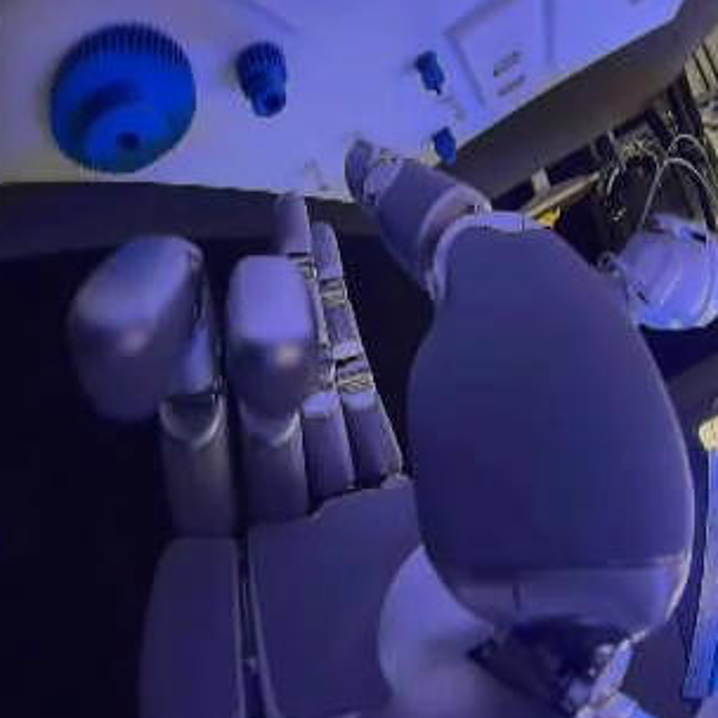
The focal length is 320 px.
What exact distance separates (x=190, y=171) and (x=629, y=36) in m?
0.384

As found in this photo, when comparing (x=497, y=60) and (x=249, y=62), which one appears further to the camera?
(x=497, y=60)

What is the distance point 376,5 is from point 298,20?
38 mm

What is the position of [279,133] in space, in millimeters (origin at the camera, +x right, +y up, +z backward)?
(-53, 109, -175)

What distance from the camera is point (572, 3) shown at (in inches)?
4.65

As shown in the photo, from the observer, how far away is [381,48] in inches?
5.41

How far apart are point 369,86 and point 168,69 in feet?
0.395

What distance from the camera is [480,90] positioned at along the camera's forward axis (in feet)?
0.651

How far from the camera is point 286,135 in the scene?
0.180 m

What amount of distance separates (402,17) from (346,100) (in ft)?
0.192

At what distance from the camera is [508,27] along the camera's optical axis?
133 mm

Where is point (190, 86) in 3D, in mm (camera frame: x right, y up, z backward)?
(-73, 84, -101)

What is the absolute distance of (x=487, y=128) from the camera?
284 millimetres

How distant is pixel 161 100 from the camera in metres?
0.093

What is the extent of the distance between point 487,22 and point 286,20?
4.58 inches

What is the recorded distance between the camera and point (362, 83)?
161 mm

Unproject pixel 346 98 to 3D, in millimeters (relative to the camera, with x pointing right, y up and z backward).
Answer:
(-12, 126, -168)

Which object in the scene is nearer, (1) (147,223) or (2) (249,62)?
(2) (249,62)

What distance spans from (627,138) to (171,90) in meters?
1.487

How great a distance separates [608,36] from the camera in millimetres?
155
